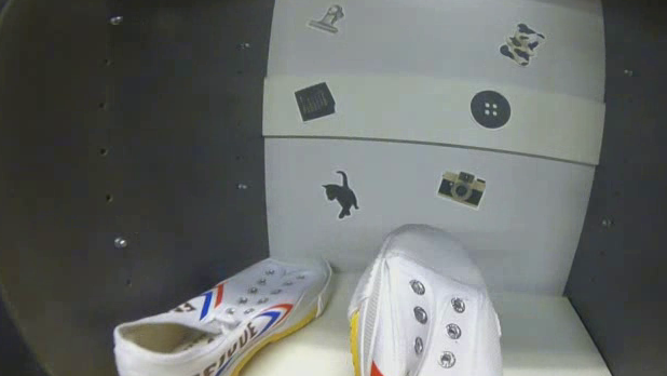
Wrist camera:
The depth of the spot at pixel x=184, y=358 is fourteen centimetres.
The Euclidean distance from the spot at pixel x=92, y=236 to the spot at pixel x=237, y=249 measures seventeen centimetres.
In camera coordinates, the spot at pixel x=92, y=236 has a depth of seventeen centimetres.
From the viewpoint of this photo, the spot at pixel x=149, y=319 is nineteen centimetres away.
